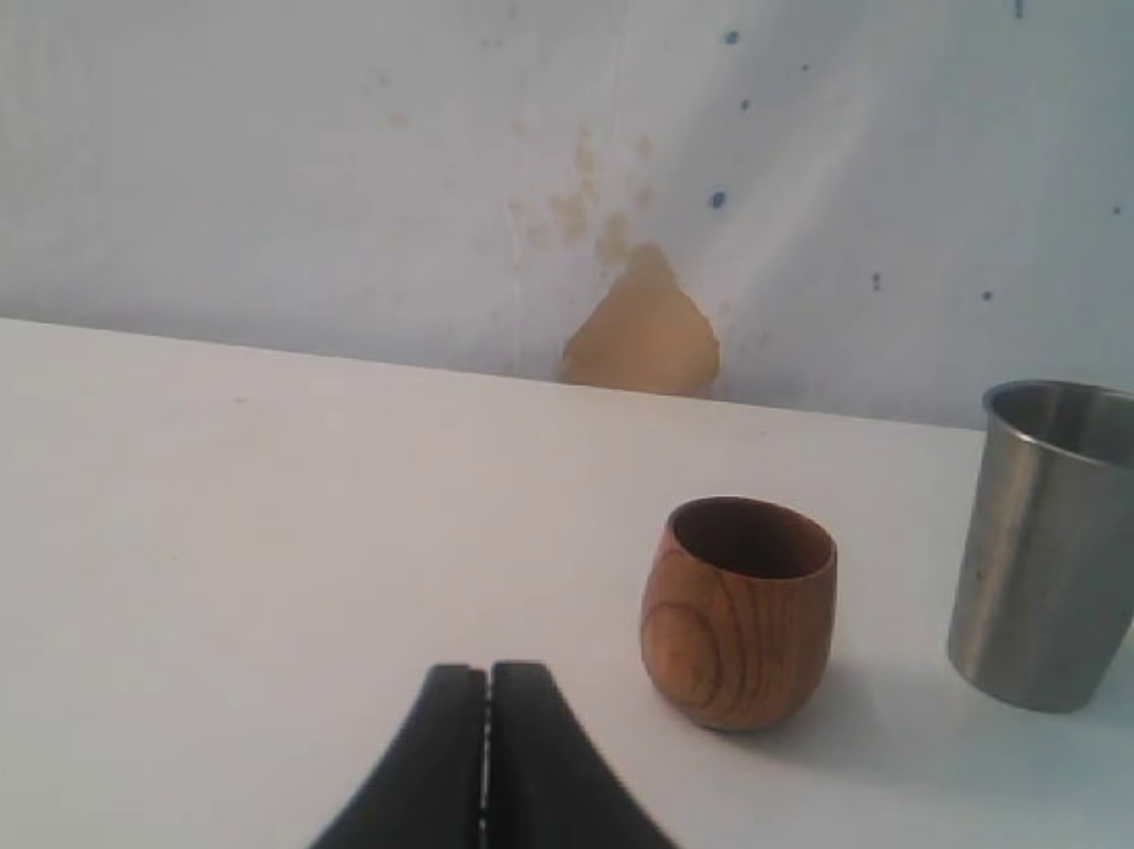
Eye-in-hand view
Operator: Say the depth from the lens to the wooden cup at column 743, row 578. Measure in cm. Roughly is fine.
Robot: The depth is 37 cm.
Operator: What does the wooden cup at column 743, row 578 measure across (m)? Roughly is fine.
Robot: roughly 0.07 m
